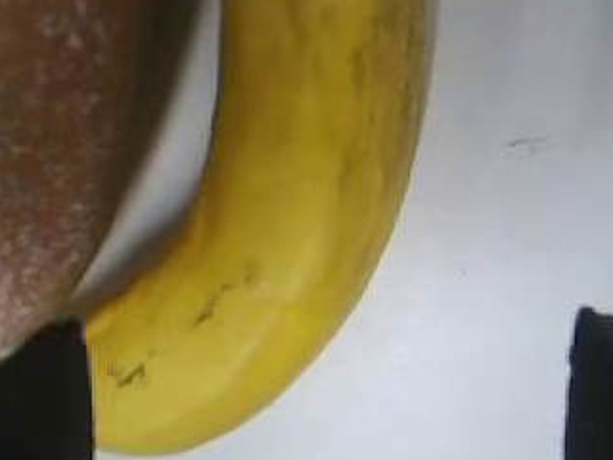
The bread at pixel (6, 71) — how far ahead of the fingertips along the approach axis?
Answer: 0.061 metres
The bread at pixel (6, 71): how far above or below the gripper axis, as the wrist camera sees it?
Answer: Up by 0.023 metres
With respect to the gripper, is the bread at pixel (6, 71) located on the left or on the right?
Answer: Left
